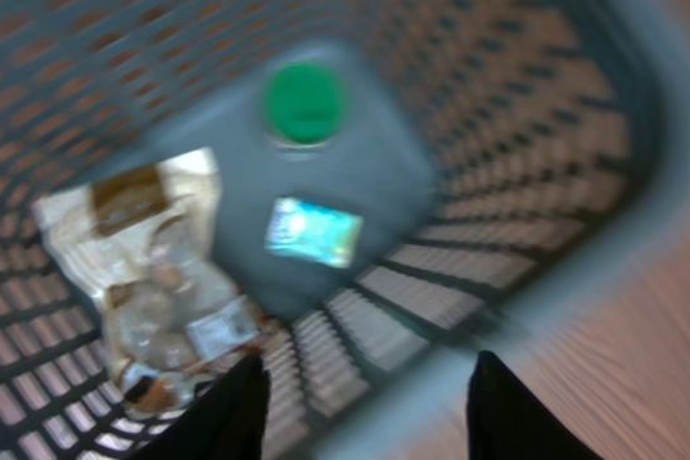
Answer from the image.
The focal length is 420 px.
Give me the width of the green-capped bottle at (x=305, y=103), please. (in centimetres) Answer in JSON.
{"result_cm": 7.1}

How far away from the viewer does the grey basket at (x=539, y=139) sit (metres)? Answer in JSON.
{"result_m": 0.291}

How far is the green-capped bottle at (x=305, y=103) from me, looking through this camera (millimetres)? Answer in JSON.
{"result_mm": 349}

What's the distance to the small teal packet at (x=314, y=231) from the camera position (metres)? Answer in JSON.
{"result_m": 0.390}

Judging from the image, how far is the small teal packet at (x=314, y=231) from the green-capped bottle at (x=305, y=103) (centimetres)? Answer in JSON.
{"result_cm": 11.5}

